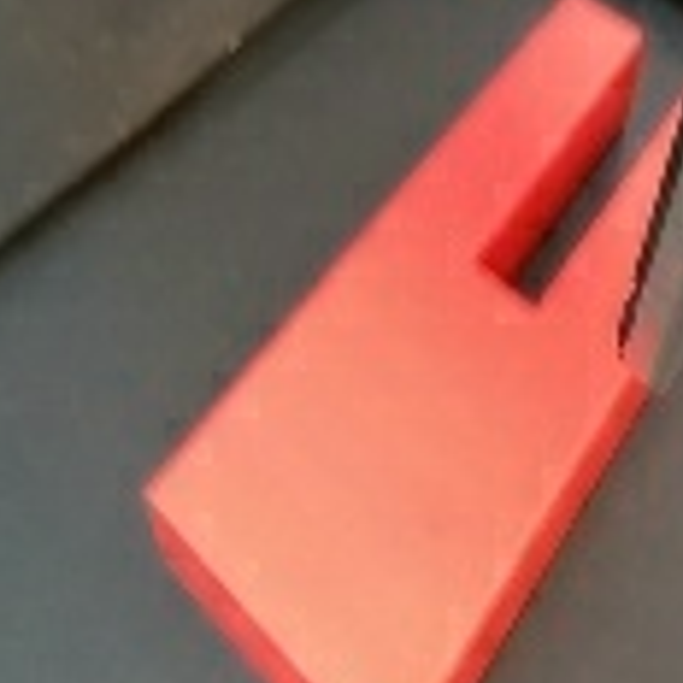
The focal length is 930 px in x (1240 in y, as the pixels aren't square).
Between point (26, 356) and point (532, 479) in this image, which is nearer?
point (532, 479)

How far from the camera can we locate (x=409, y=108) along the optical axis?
0.260 meters

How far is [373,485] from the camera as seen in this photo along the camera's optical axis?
17.9cm

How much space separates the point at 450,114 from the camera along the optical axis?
0.847 feet

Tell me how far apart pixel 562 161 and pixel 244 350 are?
8.4 cm

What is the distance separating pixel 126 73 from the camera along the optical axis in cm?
24.8

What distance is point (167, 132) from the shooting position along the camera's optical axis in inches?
10.23

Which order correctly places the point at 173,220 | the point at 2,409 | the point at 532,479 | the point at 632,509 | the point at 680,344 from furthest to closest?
1. the point at 173,220
2. the point at 2,409
3. the point at 632,509
4. the point at 532,479
5. the point at 680,344

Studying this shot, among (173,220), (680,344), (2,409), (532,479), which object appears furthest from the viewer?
(173,220)

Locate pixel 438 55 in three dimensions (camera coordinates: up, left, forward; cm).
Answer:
(6.4, -2.9, 27.0)

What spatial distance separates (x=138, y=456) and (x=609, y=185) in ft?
0.432

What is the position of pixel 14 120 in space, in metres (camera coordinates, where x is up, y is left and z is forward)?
(0.042, 0.082, 0.234)

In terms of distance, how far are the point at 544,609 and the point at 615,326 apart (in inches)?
1.83

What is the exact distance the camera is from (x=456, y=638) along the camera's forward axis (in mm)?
164

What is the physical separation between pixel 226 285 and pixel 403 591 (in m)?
0.089

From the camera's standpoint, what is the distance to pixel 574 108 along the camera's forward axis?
0.732ft

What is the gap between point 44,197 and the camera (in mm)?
238

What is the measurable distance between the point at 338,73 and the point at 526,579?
0.132 m

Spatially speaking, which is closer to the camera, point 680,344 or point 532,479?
point 680,344

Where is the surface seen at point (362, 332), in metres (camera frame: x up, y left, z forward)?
(0.002, -0.005, 0.195)

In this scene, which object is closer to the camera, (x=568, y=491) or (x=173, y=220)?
(x=568, y=491)

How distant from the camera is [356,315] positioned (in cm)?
19.7

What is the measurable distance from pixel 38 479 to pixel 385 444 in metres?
0.082
